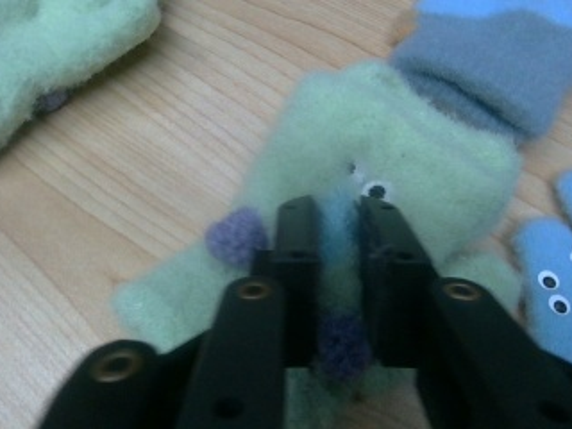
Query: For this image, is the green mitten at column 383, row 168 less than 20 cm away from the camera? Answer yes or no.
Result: Yes
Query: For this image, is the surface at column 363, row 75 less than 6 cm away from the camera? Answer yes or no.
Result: No
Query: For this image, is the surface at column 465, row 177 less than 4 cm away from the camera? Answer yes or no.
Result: No
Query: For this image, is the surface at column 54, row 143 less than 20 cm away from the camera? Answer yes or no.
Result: Yes
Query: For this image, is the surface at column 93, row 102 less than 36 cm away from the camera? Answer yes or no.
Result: Yes
